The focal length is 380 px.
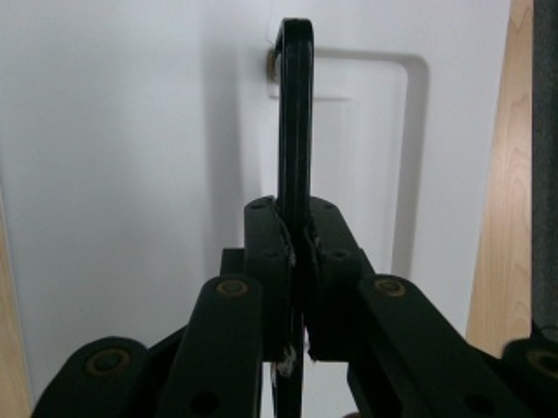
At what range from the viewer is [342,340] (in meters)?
0.08

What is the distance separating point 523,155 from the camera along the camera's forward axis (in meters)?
0.39

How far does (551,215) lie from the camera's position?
4.159ft

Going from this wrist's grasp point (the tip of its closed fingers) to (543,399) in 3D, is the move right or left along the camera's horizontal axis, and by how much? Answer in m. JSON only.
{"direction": "right", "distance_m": 0.033}

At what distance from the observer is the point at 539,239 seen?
1.27 meters

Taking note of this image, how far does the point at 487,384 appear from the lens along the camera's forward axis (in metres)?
0.05

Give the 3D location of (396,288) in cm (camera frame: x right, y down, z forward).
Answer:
(2.3, 1.5, 7.5)

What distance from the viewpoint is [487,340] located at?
413 mm

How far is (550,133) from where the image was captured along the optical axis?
3.971 feet

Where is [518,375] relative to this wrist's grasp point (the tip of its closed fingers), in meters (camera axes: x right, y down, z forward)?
(0.033, 0.018, -0.056)

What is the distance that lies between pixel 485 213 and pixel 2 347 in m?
0.44

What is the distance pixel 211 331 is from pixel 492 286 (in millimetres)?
418

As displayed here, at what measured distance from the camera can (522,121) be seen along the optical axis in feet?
1.25

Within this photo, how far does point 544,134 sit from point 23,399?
55.97 inches

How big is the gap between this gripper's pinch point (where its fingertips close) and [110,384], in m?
0.07

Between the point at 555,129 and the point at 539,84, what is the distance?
15.5 centimetres

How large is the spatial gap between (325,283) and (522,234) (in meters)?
0.41

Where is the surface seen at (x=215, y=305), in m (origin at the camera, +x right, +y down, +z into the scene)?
(-0.011, 0.017, 0.067)

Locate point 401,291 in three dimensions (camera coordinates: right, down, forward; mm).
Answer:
(23, 16, 74)

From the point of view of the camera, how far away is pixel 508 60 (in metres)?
0.37

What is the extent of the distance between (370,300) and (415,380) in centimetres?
2.0
